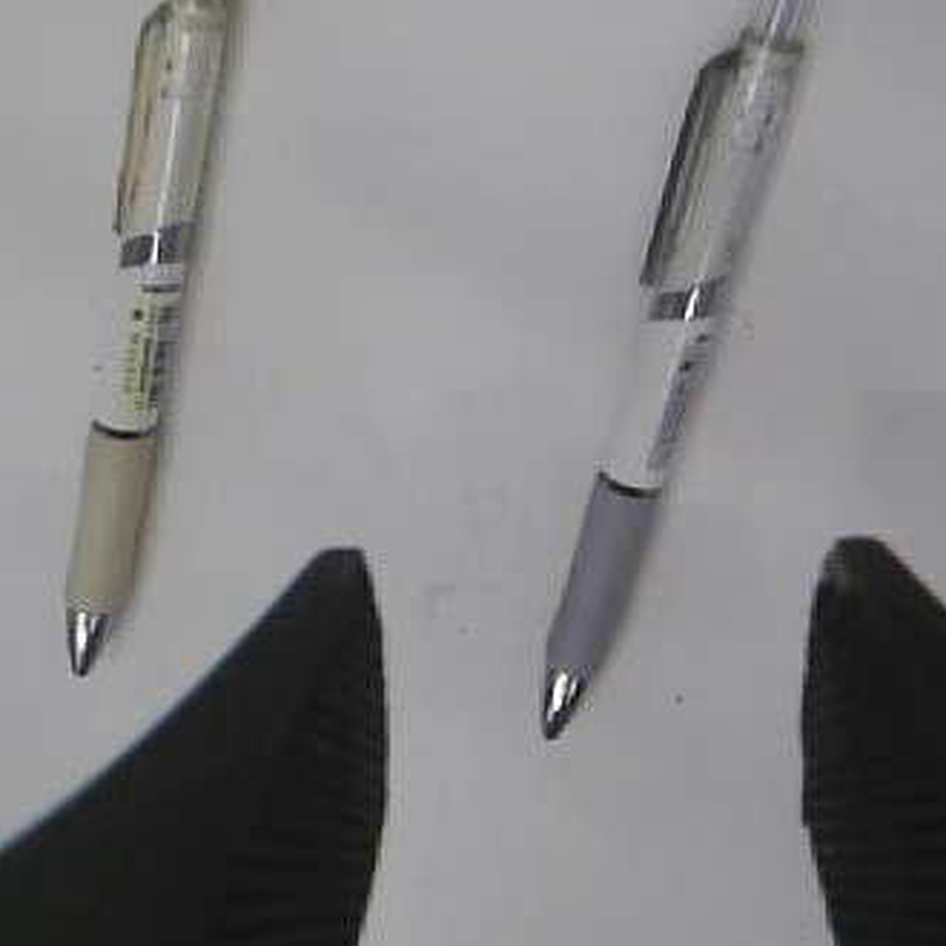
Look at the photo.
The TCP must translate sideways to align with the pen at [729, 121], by 2.6 cm right.
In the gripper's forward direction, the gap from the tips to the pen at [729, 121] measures 12.5 cm.
